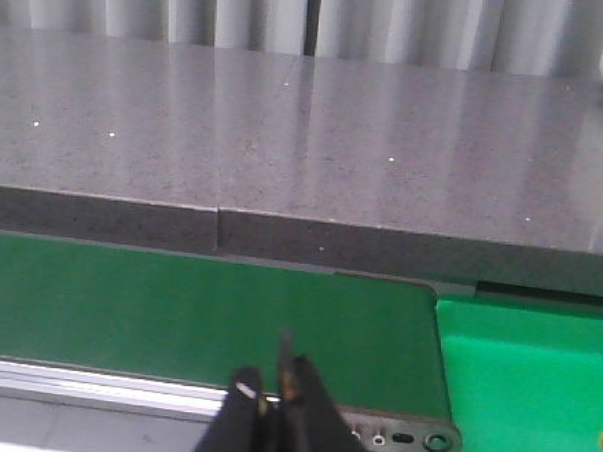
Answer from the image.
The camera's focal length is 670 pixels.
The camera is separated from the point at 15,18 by 1.179 meters.
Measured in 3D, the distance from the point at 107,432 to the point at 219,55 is 0.744 meters.
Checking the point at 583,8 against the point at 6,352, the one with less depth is the point at 6,352.
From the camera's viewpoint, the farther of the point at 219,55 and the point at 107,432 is the point at 219,55.
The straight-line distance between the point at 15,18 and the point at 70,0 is 0.107 meters.
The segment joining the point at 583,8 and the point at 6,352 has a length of 1.039 meters.
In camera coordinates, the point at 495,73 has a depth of 1.113 meters.
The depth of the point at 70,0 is 1.166 meters.
